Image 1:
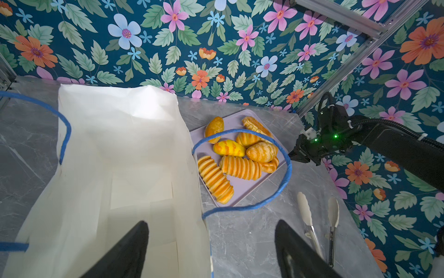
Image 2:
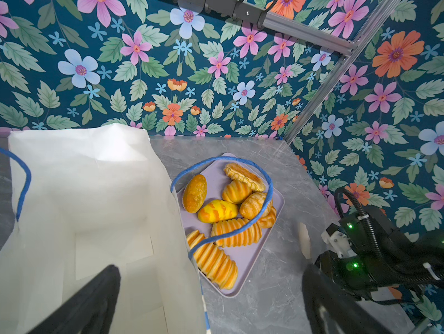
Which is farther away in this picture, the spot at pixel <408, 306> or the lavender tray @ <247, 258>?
spot at pixel <408, 306>
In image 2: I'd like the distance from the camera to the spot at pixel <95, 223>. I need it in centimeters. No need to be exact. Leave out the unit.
38
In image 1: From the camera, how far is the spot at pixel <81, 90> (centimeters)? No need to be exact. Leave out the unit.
21
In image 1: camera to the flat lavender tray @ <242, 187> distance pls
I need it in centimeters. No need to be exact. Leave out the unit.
51
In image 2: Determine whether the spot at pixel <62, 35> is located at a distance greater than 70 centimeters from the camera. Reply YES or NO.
NO
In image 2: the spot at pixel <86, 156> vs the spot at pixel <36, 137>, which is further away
spot at pixel <86, 156>
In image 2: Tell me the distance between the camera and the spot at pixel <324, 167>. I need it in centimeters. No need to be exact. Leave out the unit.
81
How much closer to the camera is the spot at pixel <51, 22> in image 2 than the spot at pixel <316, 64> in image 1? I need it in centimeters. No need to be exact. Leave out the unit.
26
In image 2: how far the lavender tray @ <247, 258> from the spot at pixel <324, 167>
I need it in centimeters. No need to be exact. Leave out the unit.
53
